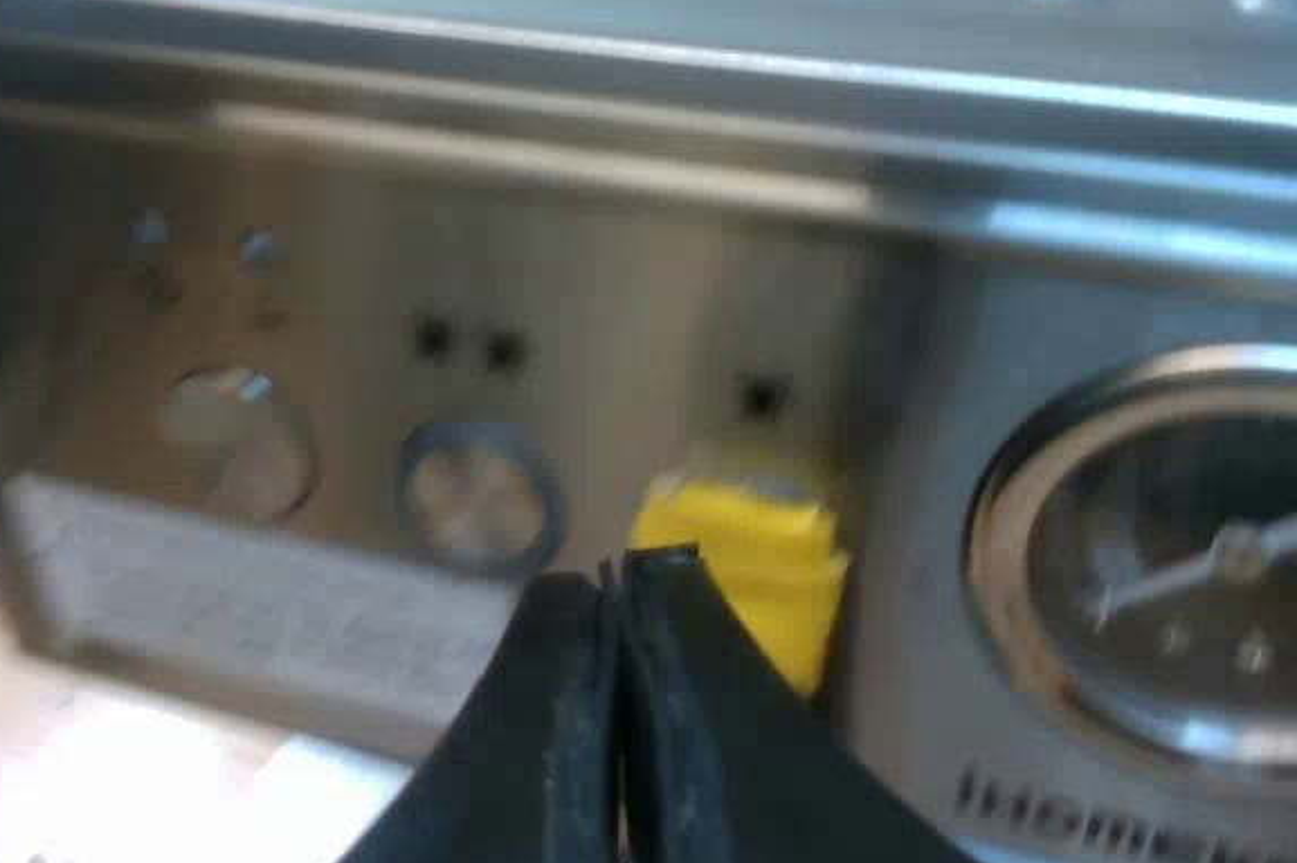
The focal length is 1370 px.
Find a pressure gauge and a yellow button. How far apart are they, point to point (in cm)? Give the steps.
Pressure gauge: at (1163, 569), depth: about 12.7 cm
Yellow button: at (747, 547), depth: about 13.4 cm
Gap in the image plane: about 3.7 cm
Depth gap = 13.4 - 12.7 = 0.7 cm
Straight-line distance = sqrt(gap in the image plane^2 + depth gap^2) = sqrt(3.7^2 + 0.7^2) = 3.8 cm
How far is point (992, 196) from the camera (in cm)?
11.3
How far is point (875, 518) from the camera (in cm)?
13.2
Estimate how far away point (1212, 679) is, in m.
0.131
